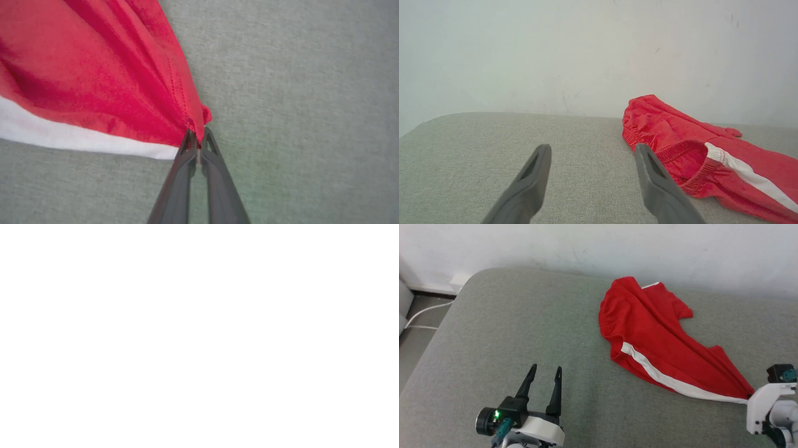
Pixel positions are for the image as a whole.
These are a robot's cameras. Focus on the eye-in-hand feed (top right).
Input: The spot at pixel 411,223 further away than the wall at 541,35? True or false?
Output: False.
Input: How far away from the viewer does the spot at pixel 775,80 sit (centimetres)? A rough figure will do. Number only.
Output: 56
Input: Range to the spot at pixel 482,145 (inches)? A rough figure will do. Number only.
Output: 13
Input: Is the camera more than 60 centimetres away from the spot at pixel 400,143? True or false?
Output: False.
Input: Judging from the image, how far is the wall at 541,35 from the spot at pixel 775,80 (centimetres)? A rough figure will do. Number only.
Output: 62
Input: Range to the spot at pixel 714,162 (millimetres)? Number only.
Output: 214
